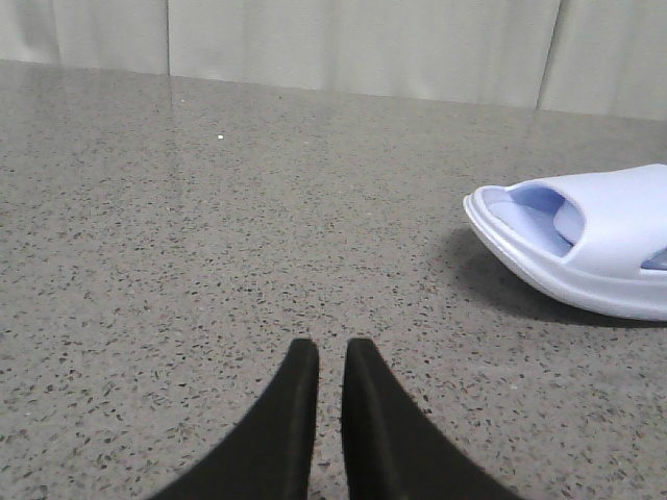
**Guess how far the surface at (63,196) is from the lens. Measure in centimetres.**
That's 31.6 centimetres.

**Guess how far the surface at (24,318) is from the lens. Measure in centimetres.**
That's 21.9 centimetres.

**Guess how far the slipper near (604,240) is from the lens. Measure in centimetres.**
That's 23.6 centimetres.

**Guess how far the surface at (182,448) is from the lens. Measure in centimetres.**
That's 17.2 centimetres.

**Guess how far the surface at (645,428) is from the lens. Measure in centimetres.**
That's 20.0 centimetres.

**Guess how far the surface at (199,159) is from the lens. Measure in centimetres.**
That's 38.5 centimetres.

